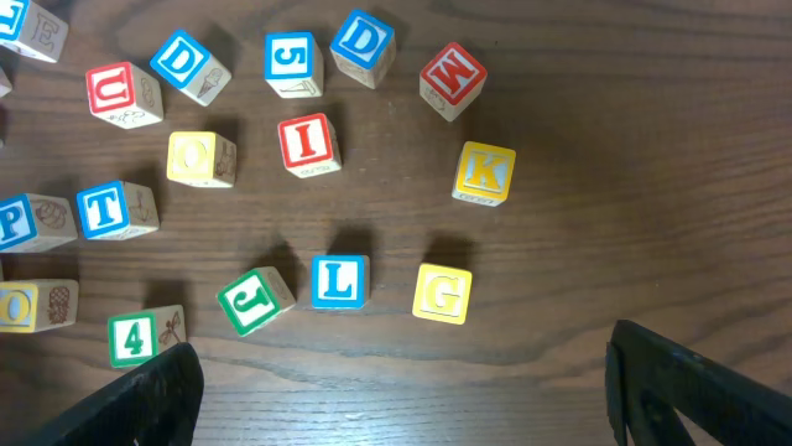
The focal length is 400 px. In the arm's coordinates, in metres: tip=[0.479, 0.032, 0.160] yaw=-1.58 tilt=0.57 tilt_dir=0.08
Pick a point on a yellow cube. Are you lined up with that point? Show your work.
Yellow cube: pixel (441, 301)
Spot straight below the gripper: (408, 310)
Error right in the picture ≈ 0.020 m
Error up in the picture ≈ 0.008 m
Picture right, in the arm's axes = (cos(yaw), sin(yaw)) = (cos(-1.58), sin(-1.58)) = (-0.009, -1.000)
Picture up, in the arm's axes = (-sin(yaw), cos(yaw)) = (1.000, -0.009)
Move = error right × picture right + error up × picture up = 0.020 × (-0.009, -1.000) + 0.008 × (1.000, -0.009) = (0.008, -0.020) m
New position = tip + move = (0.479, 0.032) + (0.008, -0.020) = (0.487, 0.012) m
Length of the move = √(0.008² + (-0.020)²) = 0.022 m
Lined up (within 0.02 m)? 0.022 ≥ 0.02, so no
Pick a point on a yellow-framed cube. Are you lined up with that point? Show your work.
Yellow-framed cube: pixel (202, 154)
Spot straight below the gripper: (408, 310)
Error right in the picture ≈ -0.125 m
Error up in the picture ≈ 0.095 m
Picture right, in the arm's axes = (cos(yaw), sin(yaw)) = (cos(-1.58), sin(-1.58)) = (-0.009, -1.000)
Picture up, in the arm's axes = (-sin(yaw), cos(yaw)) = (1.000, -0.009)
Move = error right × picture right + error up × picture up = -0.125 × (-0.009, -1.000) + 0.095 × (1.000, -0.009) = (0.096, 0.124) m
New position = tip + move = (0.479, 0.032) + (0.096, 0.124) = (0.575, 0.156) m
Length of the move = √(0.096² + 0.124²) = 0.157 m
Lined up (within 0.02 m)? 0.157 ≥ 0.02, so no
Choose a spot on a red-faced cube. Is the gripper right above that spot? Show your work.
Red-faced cube: pixel (125, 97)
Spot straight below the gripper: (408, 310)
Error right in the picture ≈ -0.176 m
Error up in the picture ≈ 0.132 m
Picture right, in the arm's axes = (cos(yaw), sin(yaw)) = (cos(-1.58), sin(-1.58)) = (-0.009, -1.000)
Picture up, in the arm's axes = (-sin(yaw), cos(yaw)) = (1.000, -0.009)
Move = error right × picture right + error up × picture up = -0.176 × (-0.009, -1.000) + 0.132 × (1.000, -0.009) = (0.134, 0.175) m
New position = tip + move = (0.479, 0.032) + (0.134, 0.175) = (0.613, 0.207) m
Length of the move = √(0.134² + 0.175²) = 0.220 m
Lined up (within 0.02 m)? 0.220 ≥ 0.02, so no
